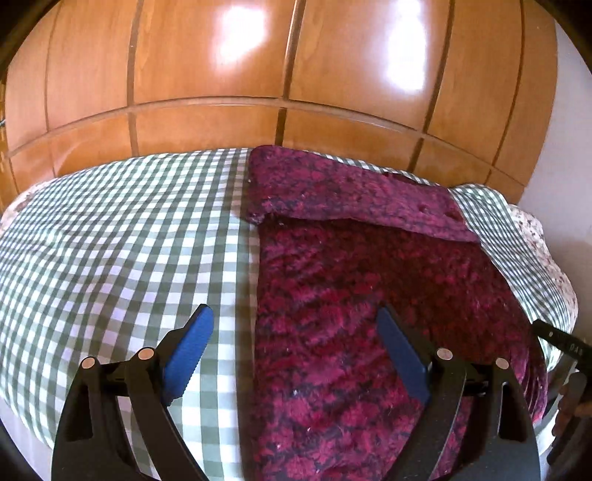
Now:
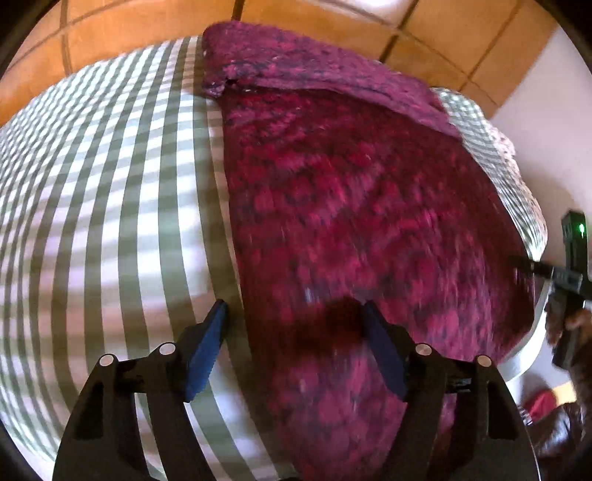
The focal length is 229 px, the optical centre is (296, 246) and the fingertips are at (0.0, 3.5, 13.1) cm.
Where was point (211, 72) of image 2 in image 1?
[253, 204]
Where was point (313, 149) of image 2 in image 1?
[325, 282]
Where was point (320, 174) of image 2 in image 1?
[326, 305]
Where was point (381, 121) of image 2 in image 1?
[393, 245]
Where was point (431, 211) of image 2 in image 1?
[424, 329]
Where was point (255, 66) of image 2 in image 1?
[287, 204]
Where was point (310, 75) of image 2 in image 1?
[332, 210]
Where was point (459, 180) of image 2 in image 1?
[466, 290]
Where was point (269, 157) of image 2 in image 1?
[288, 289]
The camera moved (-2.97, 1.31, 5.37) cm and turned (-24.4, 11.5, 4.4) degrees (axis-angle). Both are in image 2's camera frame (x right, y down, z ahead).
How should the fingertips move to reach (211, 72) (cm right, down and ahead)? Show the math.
Same point in image 1: (253, 204)
Lens distortion: too large to triangulate
Estimated depth ≈ 16.0 cm
Right of the camera ≈ -8.2 cm
Down from the camera ≈ -16.6 cm
From the fingertips = (right, down, depth) - fingertips = (-8.2, -16.6, 16.0) - (0.0, 3.5, 13.1) = (-8.2, -20.1, 2.9) cm
Would closing now pinch that exact spot? no
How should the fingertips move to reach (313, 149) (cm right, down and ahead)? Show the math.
Same point in image 1: (325, 282)
Lens distortion: small
Without the rotation = (325, 282) rotated by (24.4, -11.5, -4.4) degrees = (277, 182)
Disparity in x = 277 - 313 = -36 px
Pixels from centre = 277 - 296 = -19 px
Depth = (focal length · move right - pixels from centre · move ahead) / disparity = (229 · (-2.97) - (-19) · 5.37) / (-36) = (-680.13 - (-102.03)) / (-36) = -578.1 / (-36) = 16.1 cm
Right of the camera ≈ 1.3 cm
Down from the camera ≈ -7.3 cm
From the fingertips = (right, down, depth) - fingertips = (1.3, -7.3, 16.1) - (0.0, 3.5, 13.1) = (1.3, -10.8, 3.0) cm
Would closing now pinch that exact spot? no
